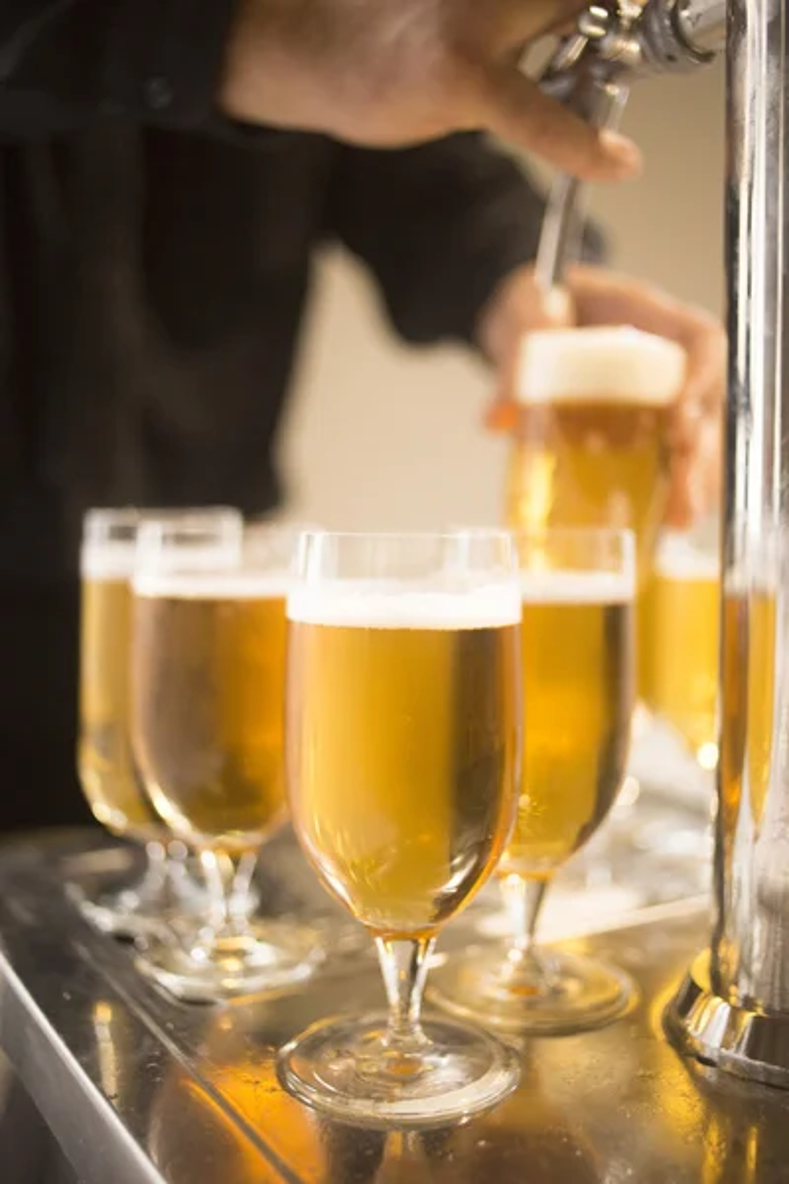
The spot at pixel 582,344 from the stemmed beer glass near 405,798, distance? The distance from the spot at pixel 582,344 to the stemmed beer glass near 405,798 is 248 millimetres.
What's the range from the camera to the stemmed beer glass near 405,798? Seen from the camera, the stemmed beer glass near 405,798 lies at a depth of 625 millimetres.
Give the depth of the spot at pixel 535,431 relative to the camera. In camera coordinates, the spot at pixel 535,431 has a depth of 813 millimetres.
